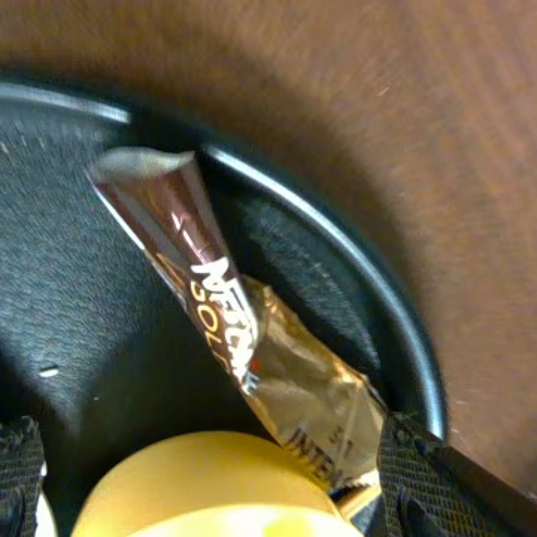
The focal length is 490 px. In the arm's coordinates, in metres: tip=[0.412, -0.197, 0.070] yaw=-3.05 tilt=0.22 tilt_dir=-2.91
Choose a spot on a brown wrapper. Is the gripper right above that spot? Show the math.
Brown wrapper: at (308, 394)
Going straight down, the gripper lands at: (164, 281)
Error right in the image ≈ 0.045 m
Error up in the image ≈ -0.035 m
Image right, in the arm's axes = (cos(yaw), sin(yaw)) = (cos(-3.05), sin(-3.05)) = (-0.996, -0.091)
Image up, in the arm's axes = (-sin(yaw), cos(yaw)) = (0.091, -0.996)
Move = error right × image right + error up × image up = 0.045 × (-0.996, -0.091) + (-0.035) × (0.091, -0.996) = (-0.048, 0.031) m
Goal = tip + move = (0.412, -0.197) + (-0.048, 0.031) = (0.364, -0.166) m
Length of the move = √((-0.048)² + 0.031²) = 0.057 m
Lined up (within 0.02 m)? 0.057 ≥ 0.02, so no
